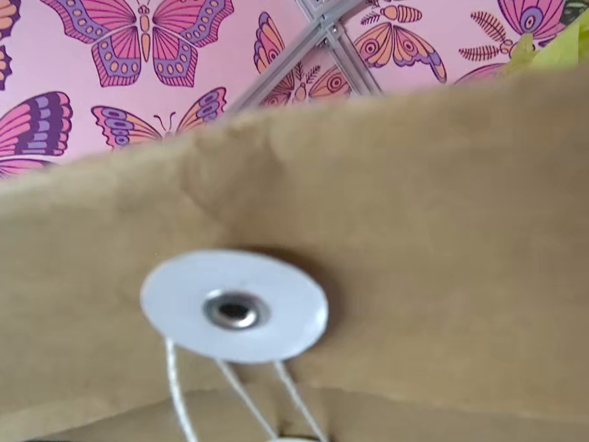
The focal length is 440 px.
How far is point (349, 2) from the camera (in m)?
0.723
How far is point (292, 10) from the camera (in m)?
0.809
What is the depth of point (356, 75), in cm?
85.2
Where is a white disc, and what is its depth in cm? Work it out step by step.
Pixel: (239, 307)
Endpoints: (142, 287), (326, 324)
Size in pixels = √((326 − 142)² + (324 − 287)²) = 188 px
Real size ≈ 2.4 cm
Depth = focal length × real size / size in pixels = 440 × 2.4 / 188 = 5.6 cm
